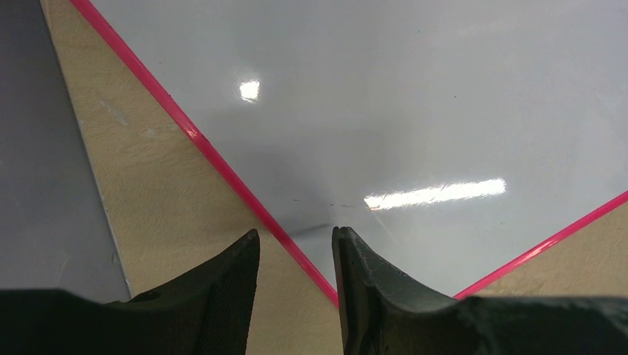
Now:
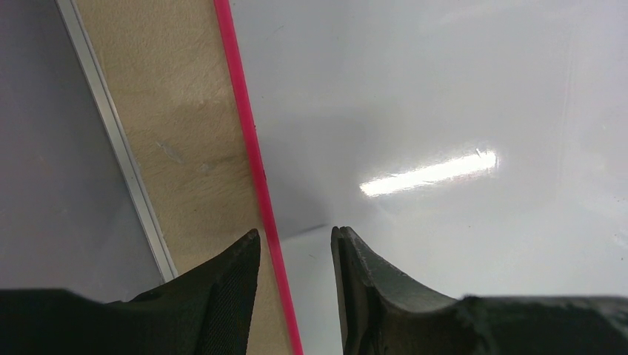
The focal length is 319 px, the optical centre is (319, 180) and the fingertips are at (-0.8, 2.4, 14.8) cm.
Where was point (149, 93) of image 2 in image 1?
[95, 49]
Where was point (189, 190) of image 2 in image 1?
[132, 154]
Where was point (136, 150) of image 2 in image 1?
[79, 107]
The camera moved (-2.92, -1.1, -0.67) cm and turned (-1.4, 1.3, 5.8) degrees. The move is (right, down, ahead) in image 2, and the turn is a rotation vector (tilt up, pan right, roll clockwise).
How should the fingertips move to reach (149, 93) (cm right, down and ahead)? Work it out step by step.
Same point in image 1: (95, 49)
Lens distortion: small
Corrected for the turn = (95, 49) rotated by (1.4, -1.3, -5.8) degrees = (69, 62)
Disparity in x = 69 - 149 = -80 px
Pixels from centre = 69 - 319 = -250 px
Depth = (focal length × move right - pixels from centre × move ahead) / disparity = (319 × (-2.92) - (-250) × (-0.67)) / (-80) = (-931.48 - 167.5) / (-80) = -1098.98 / (-80) = 13.7 cm
Right of the camera = (x - centre x) × depth / focal length = (149 - 319) × 13.7 / 319 = -7.3 cm
Down from the camera = (y - centre y) × depth / focal length = (93 - 180) × 13.7 / 319 = -3.7 cm
Offset = (right, down, depth) - fingertips = (-7.3, -3.7, 13.7) - (-0.8, 2.4, 14.8) = (-6.5, -6.1, -1.1) cm
Would closing now pinch that exact spot? no
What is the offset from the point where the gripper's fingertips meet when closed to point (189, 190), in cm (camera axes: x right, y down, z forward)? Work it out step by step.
Same point in image 1: (132, 154)
Lens distortion: small
Corrected for the turn = (132, 154) rotated by (1.4, -1.3, -5.8) degrees = (120, 165)
Disparity in x = 120 - 189 = -69 px
Pixels from centre = 120 - 319 = -199 px
Depth = (focal length × move right - pixels from centre × move ahead) / disparity = (319 × (-2.92) - (-199) × (-0.67)) / (-69) = (-931.48 - 133.33) / (-69) = -1064.81 / (-69) = 15.4 cm
Right of the camera = (x - centre x) × depth / focal length = (189 - 319) × 15.4 / 319 = -6.3 cm
Down from the camera = (y - centre y) × depth / focal length = (190 - 180) × 15.4 / 319 = 0.5 cm
Offset = (right, down, depth) - fingertips = (-6.3, 0.5, 15.4) - (-0.8, 2.4, 14.8) = (-5.5, -1.9, 0.6) cm
Would closing now pinch that exact spot? no
